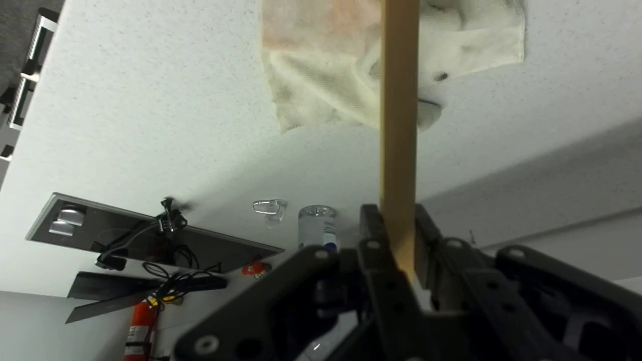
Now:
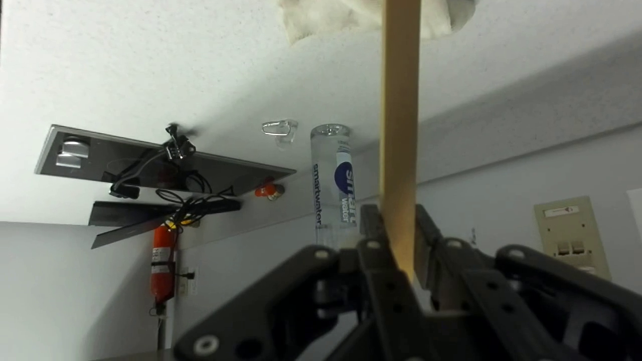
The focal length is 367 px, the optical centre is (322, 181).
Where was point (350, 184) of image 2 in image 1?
hidden
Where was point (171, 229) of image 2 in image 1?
[152, 306]
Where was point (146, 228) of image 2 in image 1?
[127, 303]
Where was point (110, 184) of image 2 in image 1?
[98, 254]
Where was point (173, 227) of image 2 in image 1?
[155, 304]
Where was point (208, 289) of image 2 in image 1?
out of view
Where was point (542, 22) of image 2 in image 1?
[502, 126]
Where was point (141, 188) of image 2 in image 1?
[128, 260]
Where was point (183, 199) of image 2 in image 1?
[169, 274]
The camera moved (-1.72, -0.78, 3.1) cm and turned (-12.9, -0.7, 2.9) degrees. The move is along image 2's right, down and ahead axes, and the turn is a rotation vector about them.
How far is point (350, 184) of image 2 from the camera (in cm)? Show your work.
Match in image 1: hidden, so can't triangulate
Depth by eye ~ 65.2 cm
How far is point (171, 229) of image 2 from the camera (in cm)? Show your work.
Match in image 1: (152, 306)
Lens distortion: small
With the camera's turn undone = (152, 306) rotated by (12.9, 0.7, -2.9) degrees = (170, 226)
Disparity in y = 226 - 229 = -3 px, too small to triangulate
Depth by eye ~ 152.3 cm
